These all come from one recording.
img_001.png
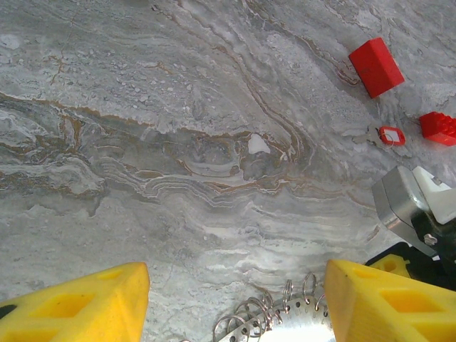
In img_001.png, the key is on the right.
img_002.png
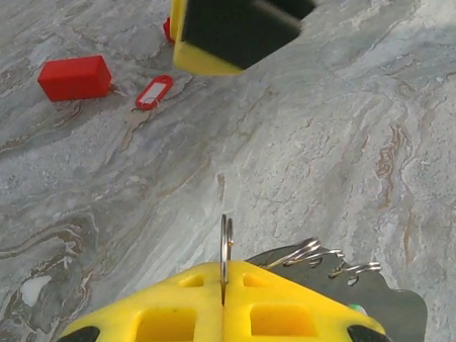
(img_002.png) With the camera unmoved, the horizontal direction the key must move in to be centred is right.
